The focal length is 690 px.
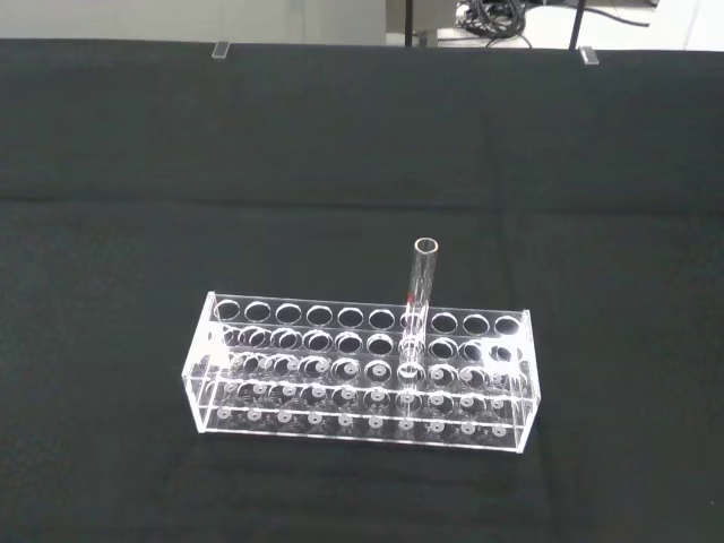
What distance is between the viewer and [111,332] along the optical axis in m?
0.601

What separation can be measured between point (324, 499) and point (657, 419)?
269 mm

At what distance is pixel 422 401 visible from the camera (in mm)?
506

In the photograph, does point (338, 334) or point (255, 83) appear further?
point (255, 83)

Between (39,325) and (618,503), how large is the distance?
49.1 centimetres

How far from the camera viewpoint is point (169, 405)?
1.806 ft

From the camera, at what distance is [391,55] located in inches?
36.69

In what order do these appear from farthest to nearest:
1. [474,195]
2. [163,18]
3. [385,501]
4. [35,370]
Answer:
1. [163,18]
2. [474,195]
3. [35,370]
4. [385,501]

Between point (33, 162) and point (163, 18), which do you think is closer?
point (33, 162)

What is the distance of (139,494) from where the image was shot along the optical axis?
499 mm

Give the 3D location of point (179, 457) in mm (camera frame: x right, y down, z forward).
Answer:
(-139, 139, 520)

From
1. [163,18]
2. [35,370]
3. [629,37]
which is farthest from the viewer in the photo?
[629,37]

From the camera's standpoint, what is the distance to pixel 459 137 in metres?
0.807

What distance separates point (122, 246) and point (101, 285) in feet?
0.174

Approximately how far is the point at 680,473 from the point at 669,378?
0.087 meters

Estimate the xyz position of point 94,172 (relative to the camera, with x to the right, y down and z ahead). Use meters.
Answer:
(-0.292, -0.108, 0.752)

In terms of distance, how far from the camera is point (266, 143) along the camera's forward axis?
79.4cm

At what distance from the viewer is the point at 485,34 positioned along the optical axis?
2504mm

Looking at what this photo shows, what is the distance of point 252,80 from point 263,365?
48.7 centimetres

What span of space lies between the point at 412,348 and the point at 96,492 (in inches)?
9.80

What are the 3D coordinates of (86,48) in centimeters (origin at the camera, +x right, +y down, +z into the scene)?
(-37.2, -30.1, 93.3)

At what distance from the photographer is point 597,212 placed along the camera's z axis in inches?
28.24

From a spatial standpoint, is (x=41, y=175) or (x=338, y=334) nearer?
(x=338, y=334)
